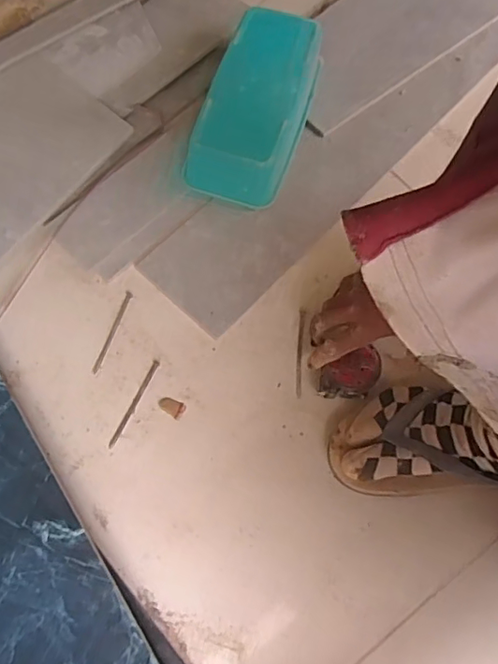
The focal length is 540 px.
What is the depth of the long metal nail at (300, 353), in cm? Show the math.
Edge pixels: (302, 308), (297, 397)
True size ~ 10.3 cm
Size in pixels = sqrt((302 - 297)**2 + (397 - 308)**2) = 89 px
Distance from the camera = focal length * true size / size in pixels = 540 * 10.3 / 89 = 62.5 cm
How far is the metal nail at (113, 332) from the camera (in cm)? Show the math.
Edge pixels: (130, 291), (93, 373)
True size ~ 10.7 cm
Size in pixels = sqrt((130 - 93)**2 + (373 - 291)**2) = 90 px
Distance from the camera = focal length * true size / size in pixels = 540 * 10.7 / 90 = 64.2 cm
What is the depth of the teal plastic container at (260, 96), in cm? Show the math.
Edge pixels: (295, 14), (220, 199)
True size ~ 25.2 cm
Size in pixels = sqrt((295 - 220)**2 + (199 - 14)**2) = 200 px
Distance from the camera = focal length * true size / size in pixels = 540 * 25.2 / 200 = 68.0 cm
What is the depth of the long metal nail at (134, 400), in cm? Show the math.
Edge pixels: (158, 359), (109, 449)
True size ~ 11.4 cm
Size in pixels = sqrt((158 - 109)**2 + (449 - 359)**2) = 102 px
Distance from the camera = focal length * true size / size in pixels = 540 * 11.4 / 102 = 60.4 cm
